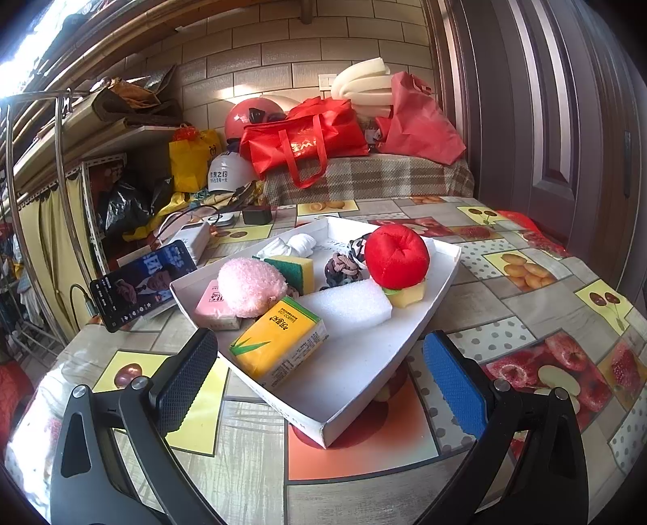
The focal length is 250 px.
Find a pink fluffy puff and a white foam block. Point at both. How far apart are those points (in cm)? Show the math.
Pink fluffy puff: at (251, 287), depth ≈ 21.9 cm
White foam block: at (348, 307), depth ≈ 23.3 cm
Difference across the image ≈ 9.1 cm
Depth difference = 23.3 − 21.9 = 1.4 cm
Straight-line distance = √(difference across the image² + depth difference²) = √(9.1² + 1.4²) = 9.2 cm
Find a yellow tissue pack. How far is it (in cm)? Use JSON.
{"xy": [279, 343], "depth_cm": 18.0}
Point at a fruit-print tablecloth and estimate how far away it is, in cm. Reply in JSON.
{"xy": [526, 307], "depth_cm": 23.4}
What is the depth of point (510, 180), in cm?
71.8
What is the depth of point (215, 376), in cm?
19.4
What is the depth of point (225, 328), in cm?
24.2
